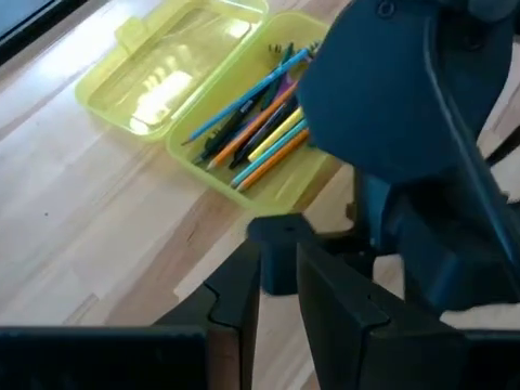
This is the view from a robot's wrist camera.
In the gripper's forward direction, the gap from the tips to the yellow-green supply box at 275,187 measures 230mm.
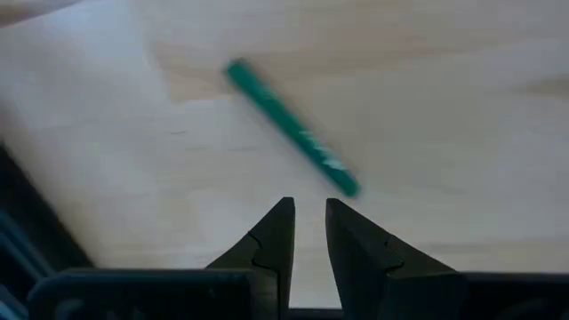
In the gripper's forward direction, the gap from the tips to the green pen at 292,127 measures 19mm.
